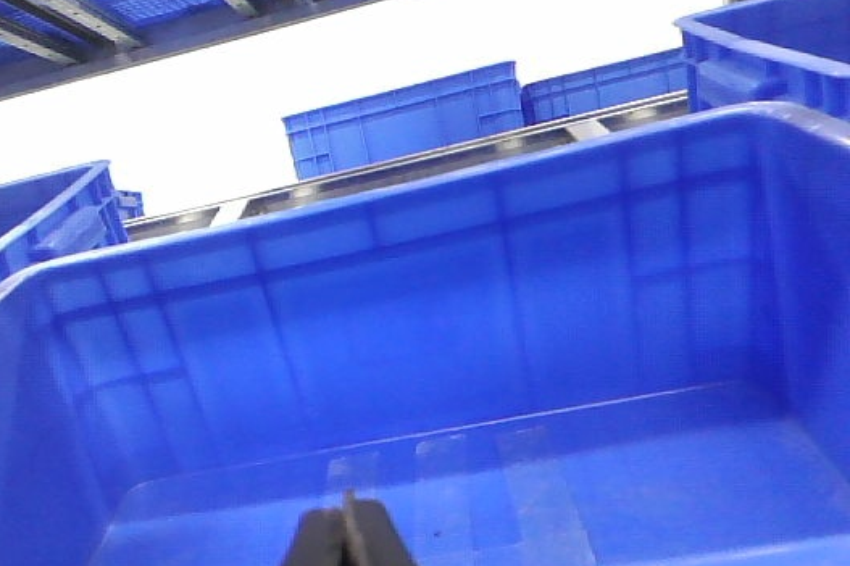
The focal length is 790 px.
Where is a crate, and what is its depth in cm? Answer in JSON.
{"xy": [475, 104], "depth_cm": 126.4}
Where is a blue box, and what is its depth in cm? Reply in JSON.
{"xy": [654, 74], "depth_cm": 144.9}
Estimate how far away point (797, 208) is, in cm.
36.7
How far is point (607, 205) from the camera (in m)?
0.41
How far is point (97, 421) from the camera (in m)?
0.49
